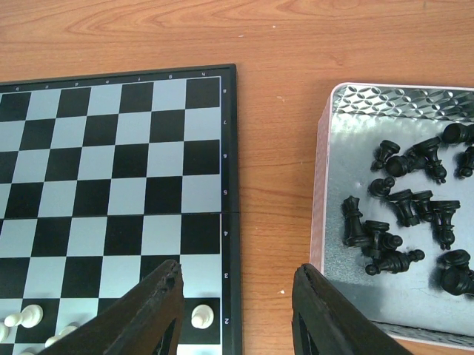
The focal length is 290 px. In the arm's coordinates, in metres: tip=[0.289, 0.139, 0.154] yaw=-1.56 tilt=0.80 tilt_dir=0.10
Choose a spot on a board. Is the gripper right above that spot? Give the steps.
Board: at (119, 171)
Going straight down, the gripper lands at: (259, 271)
Gap right in the picture: about -0.118 m
Gap up in the picture: about 0.082 m
Picture right, in the arm's axes = (cos(yaw), sin(yaw)) = (cos(-1.56), sin(-1.56)) = (0.011, -1.000)
Picture up, in the arm's axes = (-sin(yaw), cos(yaw)) = (1.000, 0.011)
Move = gap right * picture right + gap up * picture up = -0.118 * (0.011, -1.000) + 0.082 * (1.000, 0.011) = (0.081, 0.119) m
Target = tip + move = (0.289, 0.139) + (0.081, 0.119) = (0.370, 0.258) m
Distance to move = sqrt(0.081^2 + 0.119^2) = 0.144 m
Lined up (within 0.02 m)? 0.144 >= 0.02, so no
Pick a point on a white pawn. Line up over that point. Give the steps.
White pawn: at (203, 313)
Going straight down, the gripper lands at: (259, 271)
Gap right in the picture: about -0.040 m
Gap up in the picture: about -0.030 m
Picture right, in the arm's axes = (cos(yaw), sin(yaw)) = (cos(-1.56), sin(-1.56)) = (0.011, -1.000)
Picture up, in the arm's axes = (-sin(yaw), cos(yaw)) = (1.000, 0.011)
Move = gap right * picture right + gap up * picture up = -0.040 * (0.011, -1.000) + (-0.030) * (1.000, 0.011) = (-0.030, 0.040) m
Target = tip + move = (0.289, 0.139) + (-0.030, 0.040) = (0.259, 0.179) m
Distance to move = sqrt((-0.030)^2 + 0.040^2) = 0.050 m
Lined up already (within 0.02 m)? 0.050 >= 0.02, so no
